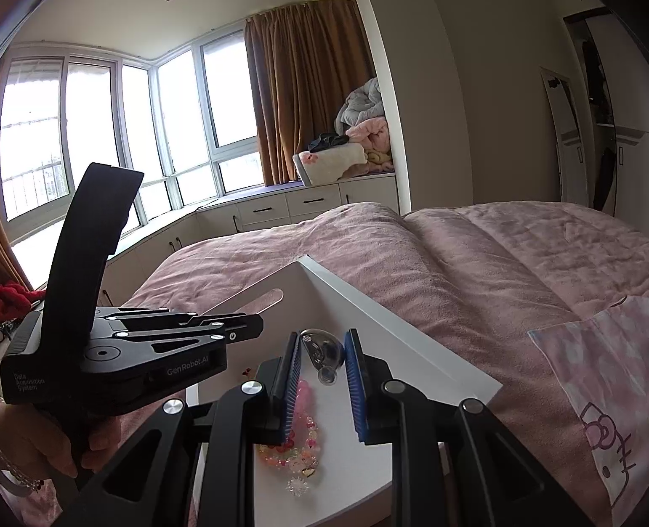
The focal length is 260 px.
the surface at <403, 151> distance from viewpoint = 1.22 m.
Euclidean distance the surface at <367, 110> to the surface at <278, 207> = 0.89 m.
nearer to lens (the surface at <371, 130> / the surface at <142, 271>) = The surface at <142, 271>.
